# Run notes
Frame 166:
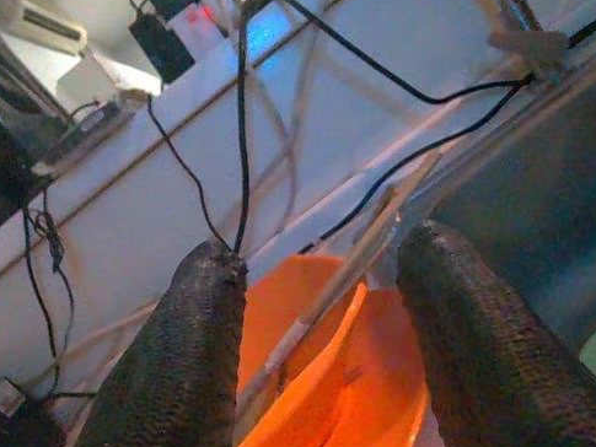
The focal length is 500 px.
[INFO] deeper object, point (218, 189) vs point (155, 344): point (218, 189)
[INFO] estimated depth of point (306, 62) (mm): 525
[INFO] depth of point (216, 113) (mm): 527
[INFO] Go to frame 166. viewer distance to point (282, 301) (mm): 352
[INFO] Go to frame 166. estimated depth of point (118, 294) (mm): 563
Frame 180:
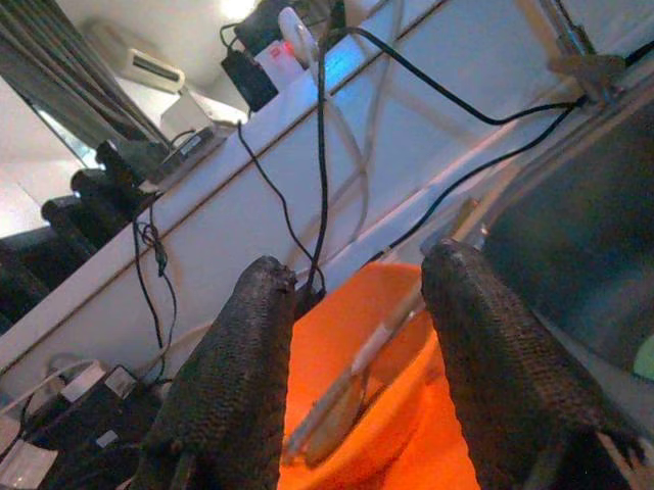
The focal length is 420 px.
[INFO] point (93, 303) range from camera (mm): 564
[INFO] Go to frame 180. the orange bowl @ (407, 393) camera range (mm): 184
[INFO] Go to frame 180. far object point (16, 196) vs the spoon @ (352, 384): point (16, 196)
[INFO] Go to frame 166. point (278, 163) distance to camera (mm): 546
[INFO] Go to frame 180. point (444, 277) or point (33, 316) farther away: point (33, 316)
